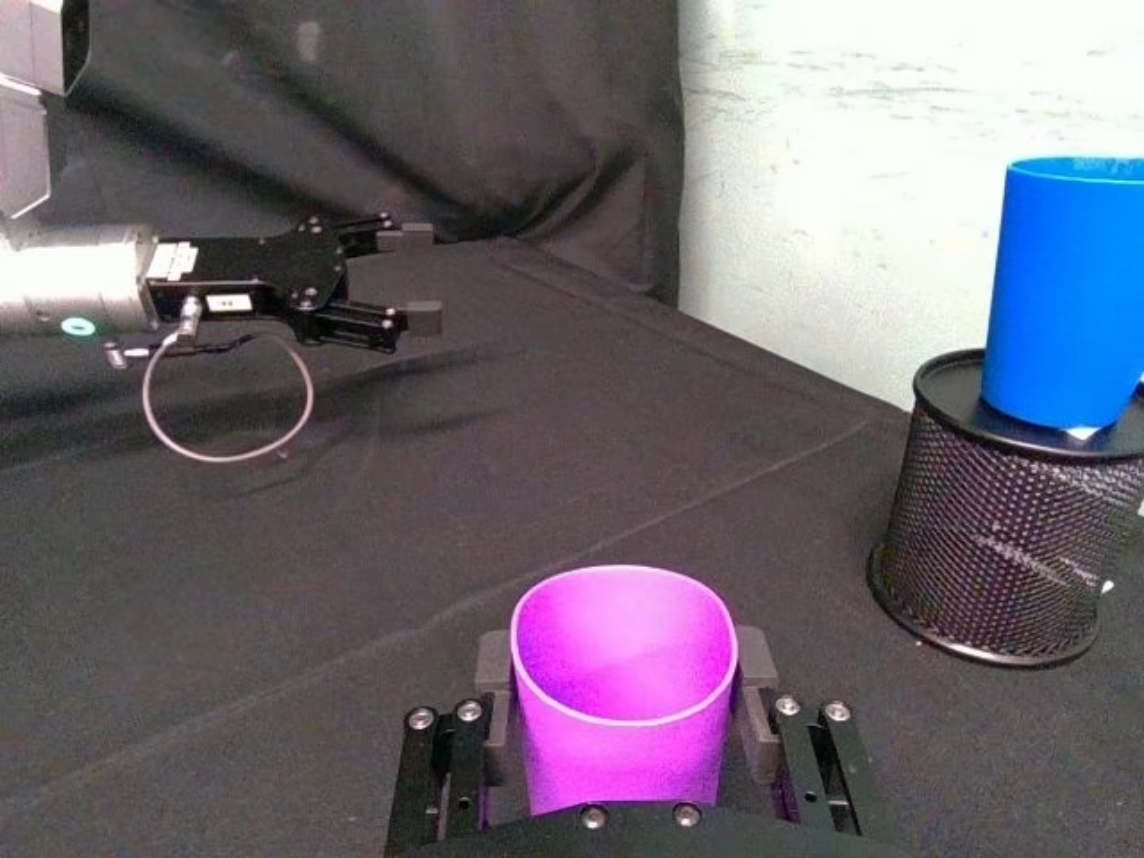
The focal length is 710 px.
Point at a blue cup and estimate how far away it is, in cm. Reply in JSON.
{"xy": [1066, 317], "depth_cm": 22.1}
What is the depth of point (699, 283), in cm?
104.2
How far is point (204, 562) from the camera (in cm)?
34.6
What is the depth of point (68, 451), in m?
0.446
